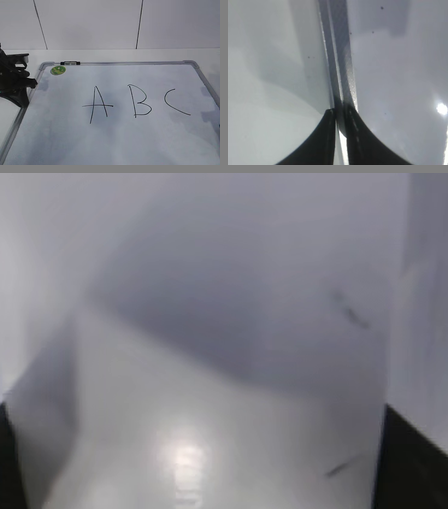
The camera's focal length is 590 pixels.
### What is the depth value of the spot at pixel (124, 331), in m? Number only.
0.090

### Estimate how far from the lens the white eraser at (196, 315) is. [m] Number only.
0.088

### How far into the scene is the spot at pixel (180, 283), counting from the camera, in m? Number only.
0.087

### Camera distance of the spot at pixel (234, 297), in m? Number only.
0.087

